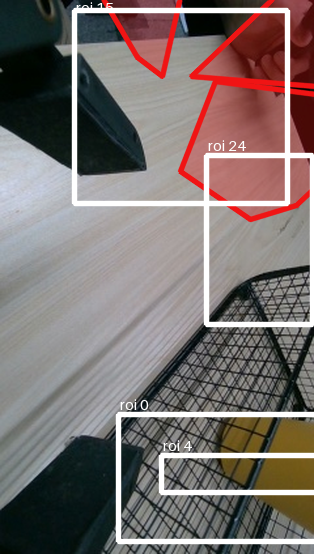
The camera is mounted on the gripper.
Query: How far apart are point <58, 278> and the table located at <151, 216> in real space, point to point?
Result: 10.2 cm
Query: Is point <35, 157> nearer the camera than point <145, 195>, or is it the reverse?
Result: point <35, 157>
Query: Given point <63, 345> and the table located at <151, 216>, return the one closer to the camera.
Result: point <63, 345>
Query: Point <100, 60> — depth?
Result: 23.8 cm
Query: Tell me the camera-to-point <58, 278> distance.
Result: 19.0 cm
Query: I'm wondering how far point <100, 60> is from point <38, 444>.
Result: 29.2 cm
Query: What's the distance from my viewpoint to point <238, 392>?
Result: 29.5 cm
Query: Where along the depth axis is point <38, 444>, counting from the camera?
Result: 16.9 cm
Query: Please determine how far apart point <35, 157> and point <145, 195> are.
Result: 9.4 cm
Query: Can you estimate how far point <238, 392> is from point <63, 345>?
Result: 19.7 cm
